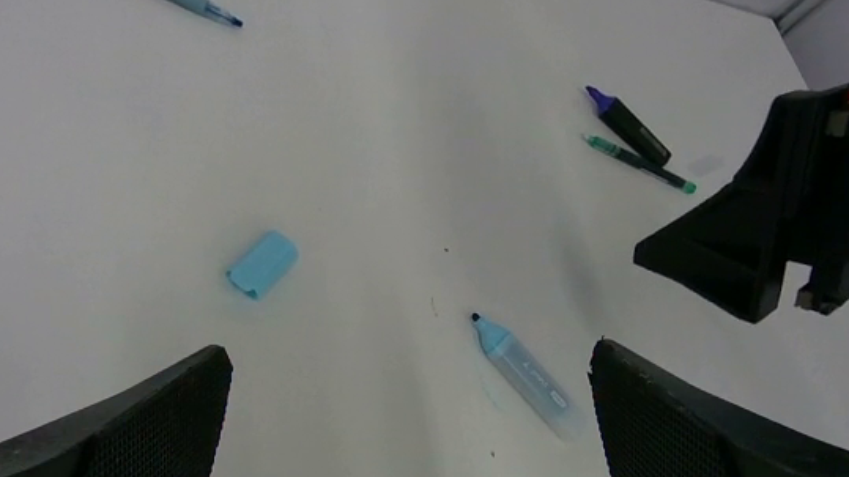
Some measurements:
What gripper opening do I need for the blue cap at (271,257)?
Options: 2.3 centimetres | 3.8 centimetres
2.3 centimetres
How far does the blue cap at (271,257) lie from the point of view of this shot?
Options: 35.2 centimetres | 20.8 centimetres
35.2 centimetres
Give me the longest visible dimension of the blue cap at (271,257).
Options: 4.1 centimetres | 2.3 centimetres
4.1 centimetres
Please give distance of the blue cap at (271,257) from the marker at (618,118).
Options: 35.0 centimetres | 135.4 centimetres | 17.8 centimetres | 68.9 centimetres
35.0 centimetres
